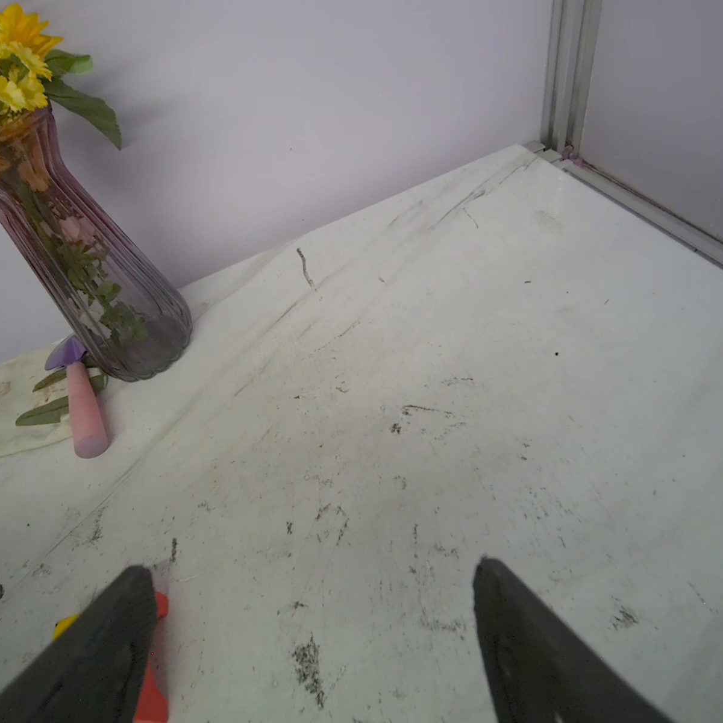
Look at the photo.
[request] how far in front of the tool tip is the small pink-handled trowel at pixel [84, 408], along the approach
[reply] 24.3cm
[request] The small pink-handled trowel at pixel [84, 408], relative to the gripper: left side or right side?
[reply] left
